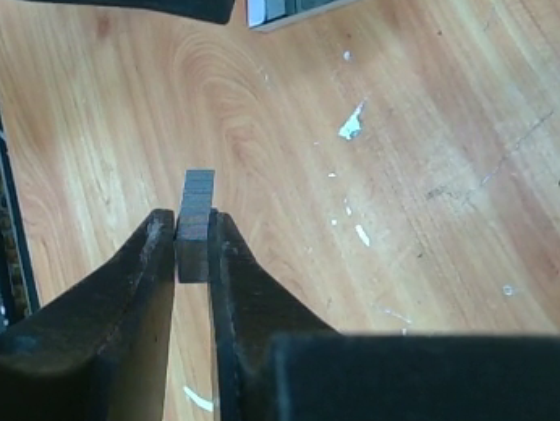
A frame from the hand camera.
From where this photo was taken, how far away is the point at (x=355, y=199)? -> about 24.5 cm
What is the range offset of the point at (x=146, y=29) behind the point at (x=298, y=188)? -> about 5.9 cm
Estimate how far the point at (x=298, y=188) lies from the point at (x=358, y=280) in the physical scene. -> about 4.4 cm
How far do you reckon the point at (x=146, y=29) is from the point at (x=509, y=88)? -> about 18.9 cm
